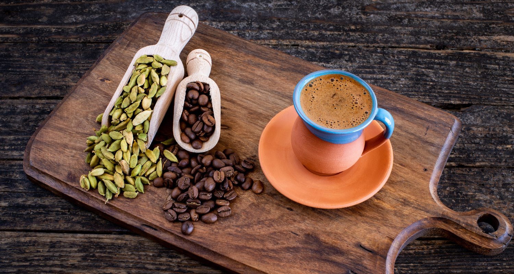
Question: I want to know how far the coffee cup at (335, 123) is from the camera. No need to be exact.
Answer: 13 inches

Question: Which sits in front relative to the camera, the point at (453, 50) or the orange saucer at (317, 184)?
Answer: The orange saucer at (317, 184)

Question: Work out how far the point at (41, 49) is from the camera's viewpoint. No need to be exact.
Answer: 21 inches

Question: In terms of distance to the camera, which is greater: the point at (169, 99) or the blue glazed cup at (332, 139)?
Answer: The point at (169, 99)

Question: Estimate the distance that separates the blue glazed cup at (332, 139) and the point at (41, 49). No need to be exact.
Answer: 16 inches

